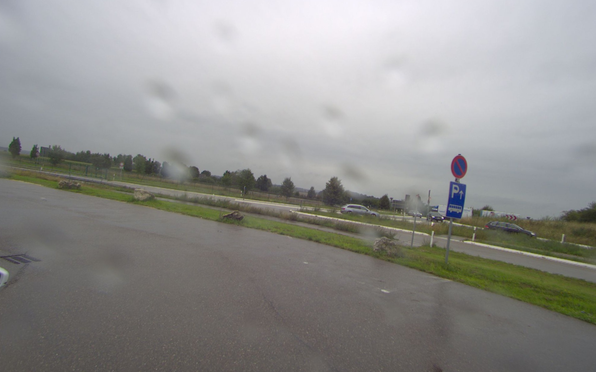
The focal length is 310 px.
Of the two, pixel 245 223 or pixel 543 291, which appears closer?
pixel 543 291

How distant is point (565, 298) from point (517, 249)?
18.7m

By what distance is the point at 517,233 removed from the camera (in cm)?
2713

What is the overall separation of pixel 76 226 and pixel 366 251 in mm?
7259

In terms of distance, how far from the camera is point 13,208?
29.4 ft

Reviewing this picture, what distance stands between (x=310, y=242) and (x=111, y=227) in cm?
524

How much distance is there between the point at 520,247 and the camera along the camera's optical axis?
21.9m

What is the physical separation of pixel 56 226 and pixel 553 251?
26127mm

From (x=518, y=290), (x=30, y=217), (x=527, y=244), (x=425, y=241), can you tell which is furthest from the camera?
(x=527, y=244)

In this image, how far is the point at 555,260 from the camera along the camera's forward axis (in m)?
19.4

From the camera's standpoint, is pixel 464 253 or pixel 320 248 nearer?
pixel 320 248

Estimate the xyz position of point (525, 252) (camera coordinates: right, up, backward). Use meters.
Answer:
(15.66, -4.41, -21.13)

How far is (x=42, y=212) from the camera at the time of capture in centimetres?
878

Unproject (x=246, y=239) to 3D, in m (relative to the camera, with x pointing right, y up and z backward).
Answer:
(-1.38, -1.39, -8.37)

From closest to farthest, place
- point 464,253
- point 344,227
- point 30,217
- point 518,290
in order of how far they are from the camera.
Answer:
1. point 518,290
2. point 30,217
3. point 464,253
4. point 344,227

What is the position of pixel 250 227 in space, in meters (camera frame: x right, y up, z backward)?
(-1.66, -1.39, -10.88)

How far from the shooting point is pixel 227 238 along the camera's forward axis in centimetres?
822

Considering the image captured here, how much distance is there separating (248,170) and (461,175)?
46670mm

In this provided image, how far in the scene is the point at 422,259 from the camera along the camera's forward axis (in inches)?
331

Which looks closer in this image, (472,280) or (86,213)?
(472,280)

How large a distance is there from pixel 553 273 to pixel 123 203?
1998 centimetres

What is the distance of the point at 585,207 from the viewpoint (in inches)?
1788

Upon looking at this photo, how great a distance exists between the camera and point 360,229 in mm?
22713
